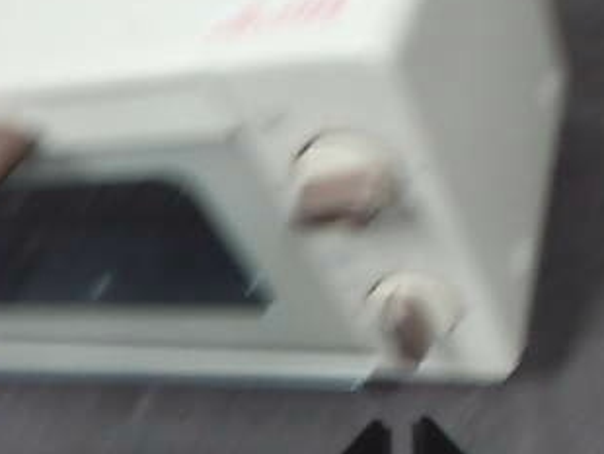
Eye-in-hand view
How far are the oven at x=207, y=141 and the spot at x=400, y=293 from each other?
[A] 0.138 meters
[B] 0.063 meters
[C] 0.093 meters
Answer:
C
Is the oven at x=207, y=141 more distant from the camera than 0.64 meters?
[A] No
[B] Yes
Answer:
A
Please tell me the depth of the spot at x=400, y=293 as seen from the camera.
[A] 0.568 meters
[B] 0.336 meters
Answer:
B
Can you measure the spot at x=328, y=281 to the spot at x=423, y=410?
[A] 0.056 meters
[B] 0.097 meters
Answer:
B
